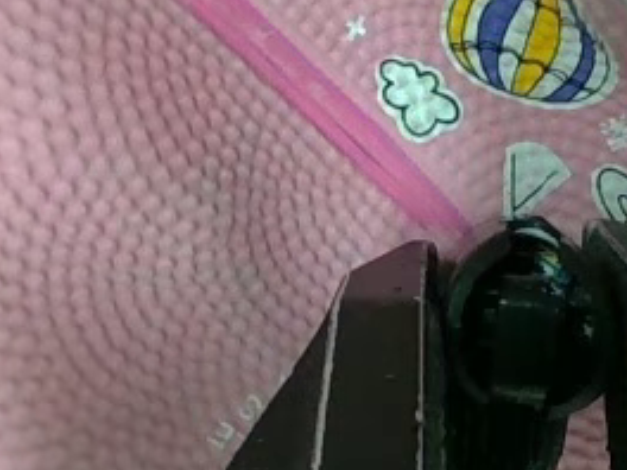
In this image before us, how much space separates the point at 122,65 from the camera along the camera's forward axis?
92 millimetres

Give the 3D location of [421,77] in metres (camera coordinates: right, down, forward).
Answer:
(0.012, -0.017, 0.100)

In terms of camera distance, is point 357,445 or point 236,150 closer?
point 357,445

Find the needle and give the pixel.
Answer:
[523, 335]

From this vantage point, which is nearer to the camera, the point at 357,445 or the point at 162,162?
the point at 357,445

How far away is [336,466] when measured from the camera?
0.216ft

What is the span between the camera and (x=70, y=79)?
8.8 cm

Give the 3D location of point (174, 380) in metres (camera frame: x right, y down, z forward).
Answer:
(-0.013, 0.014, 0.092)

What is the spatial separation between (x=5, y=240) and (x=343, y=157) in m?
0.04

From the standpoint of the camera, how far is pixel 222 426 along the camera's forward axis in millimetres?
93

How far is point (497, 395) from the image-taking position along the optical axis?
86 mm

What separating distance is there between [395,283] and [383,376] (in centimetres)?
1.4

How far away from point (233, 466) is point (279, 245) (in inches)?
1.39

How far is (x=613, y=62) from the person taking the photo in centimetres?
9.9

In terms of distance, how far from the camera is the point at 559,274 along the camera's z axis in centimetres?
8.7

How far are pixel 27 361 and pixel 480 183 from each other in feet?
0.16

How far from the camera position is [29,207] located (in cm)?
8.4
